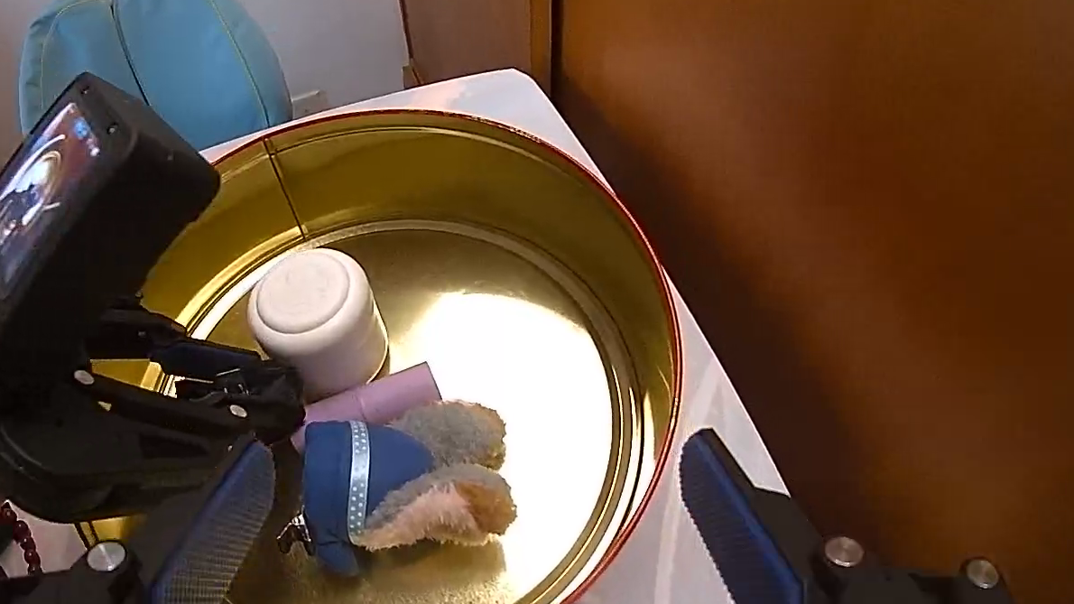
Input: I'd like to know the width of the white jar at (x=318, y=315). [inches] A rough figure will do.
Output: 2 inches
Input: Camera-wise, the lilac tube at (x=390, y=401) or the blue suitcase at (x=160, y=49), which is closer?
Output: the lilac tube
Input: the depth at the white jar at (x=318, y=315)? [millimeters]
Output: 232 millimeters
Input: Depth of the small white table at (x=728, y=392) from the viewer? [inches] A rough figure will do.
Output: 10 inches
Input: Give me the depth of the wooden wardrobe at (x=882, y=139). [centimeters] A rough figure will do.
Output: 17 centimeters
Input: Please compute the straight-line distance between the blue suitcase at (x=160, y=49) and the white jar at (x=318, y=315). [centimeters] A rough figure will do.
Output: 69 centimeters
